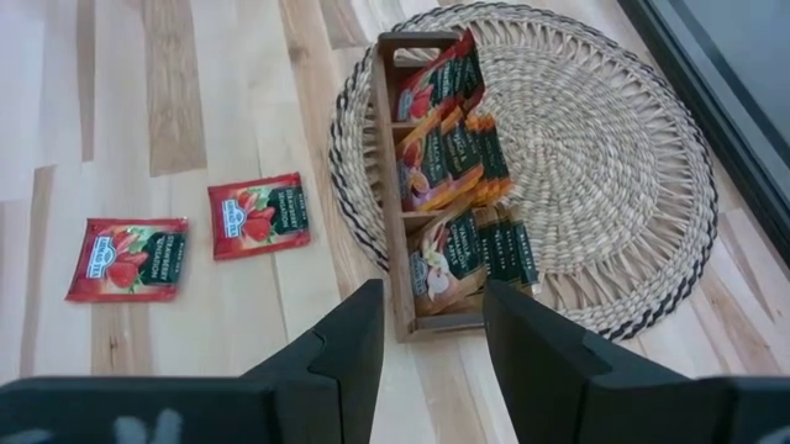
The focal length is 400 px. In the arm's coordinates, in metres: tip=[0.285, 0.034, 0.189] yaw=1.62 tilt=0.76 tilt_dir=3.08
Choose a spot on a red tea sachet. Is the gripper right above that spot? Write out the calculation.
Red tea sachet: at (127, 271)
Going straight down, the gripper lands at: (380, 355)
Offset right in the image ≈ -0.191 m
Offset up in the image ≈ 0.056 m
Image right, in the arm's axes = (cos(yaw), sin(yaw)) = (cos(1.62), sin(1.62)) = (-0.049, 0.999)
Image up, in the arm's axes = (-sin(yaw), cos(yaw)) = (-0.999, -0.049)
Move = offset right × image right + offset up × image up = -0.191 × (-0.049, 0.999) + 0.056 × (-0.999, -0.049) = (-0.047, -0.194) m
Target = tip + move = (0.285, 0.034) + (-0.047, -0.194) = (0.238, -0.160) m
Length of the move = √((-0.047)² + (-0.194)²) = 0.200 m
Lined up (within 0.02 m)? 0.200 ≥ 0.02, so no
